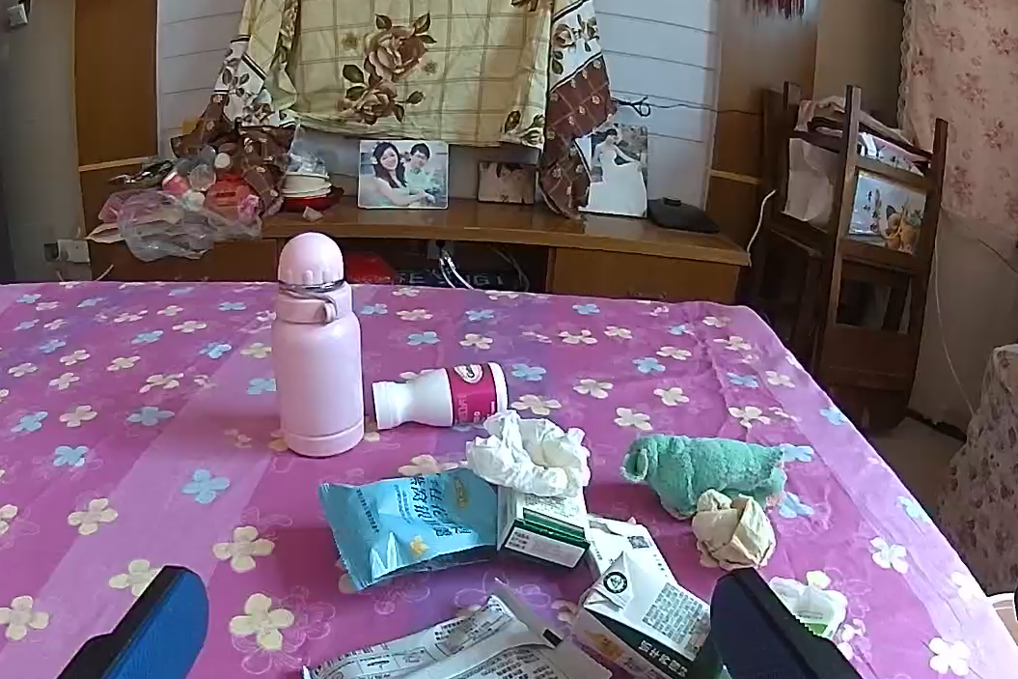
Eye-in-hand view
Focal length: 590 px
**Question:** width of the pink bottle near (319, 386), in cm? Digits only.
**Answer:** 6.5

**Question:** please estimate depth for the green towel
Use cm. Digits only.
**Answer:** 38.2

**Question:** Which is farther from the spot the photo was taken from, the pink bottle near (319, 386) or the blue packet?
**Answer:** pink bottle

**Question:** Depth to the small white bottle near (448, 395), please. Use cm. Digits only.
**Answer:** 48.0

